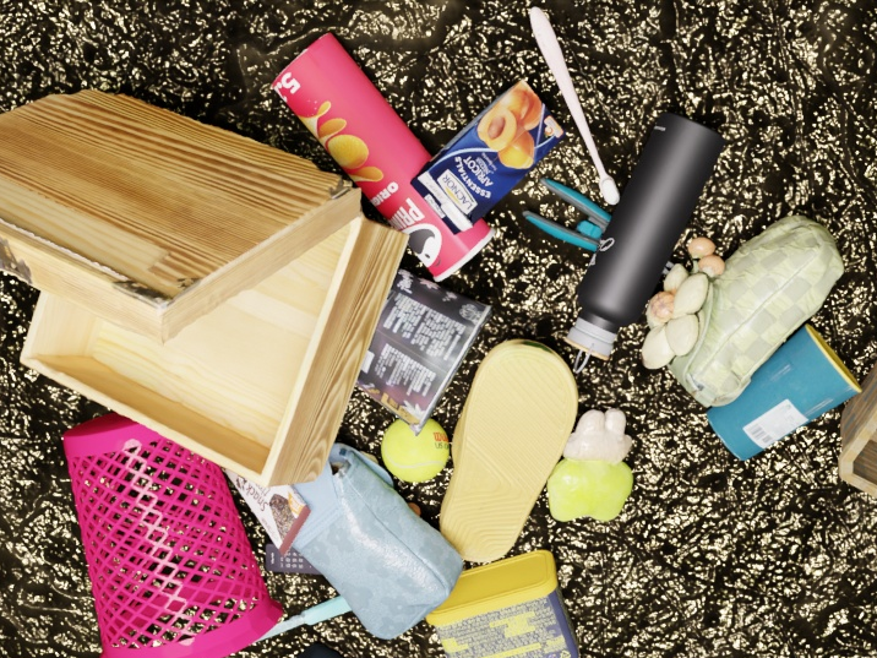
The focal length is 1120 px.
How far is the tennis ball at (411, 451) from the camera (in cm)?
108.0
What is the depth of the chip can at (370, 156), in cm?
98.2
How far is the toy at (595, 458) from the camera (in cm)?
107.8
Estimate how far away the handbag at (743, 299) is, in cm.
97.8
